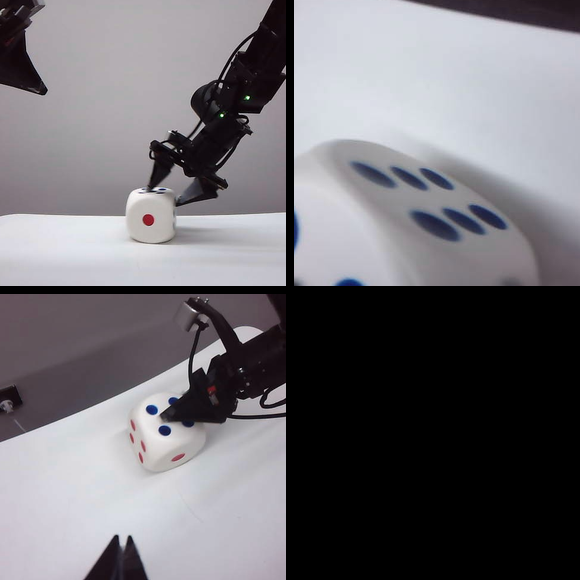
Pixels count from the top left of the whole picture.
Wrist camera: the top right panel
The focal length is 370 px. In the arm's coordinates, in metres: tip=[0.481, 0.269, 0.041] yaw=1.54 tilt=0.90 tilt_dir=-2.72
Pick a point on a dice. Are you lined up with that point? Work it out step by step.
Dice: pixel (372, 247)
Going straight down, the gripper lands at: (399, 284)
Gap right in the image ≈ 0.000 m
Gap up in the image ≈ 0.010 m
Image right, in the arm's axes = (cos(yaw), sin(yaw)) = (cos(1.54), sin(1.54)) = (0.031, 1.000)
Image up, in the arm's axes = (-sin(yaw), cos(yaw)) = (-1.000, 0.031)
Move = gap right × image right + gap up × image up = 0.000 × (0.031, 1.000) + 0.010 × (-1.000, 0.031) = (-0.010, 0.000) m
Target = tip + move = (0.481, 0.269) + (-0.010, 0.000) = (0.471, 0.269) m
Distance to move = √((-0.010)² + 0.000²) = 0.010 m
Lined up (within 0.02 m)? 0.010 < 0.02, so yes
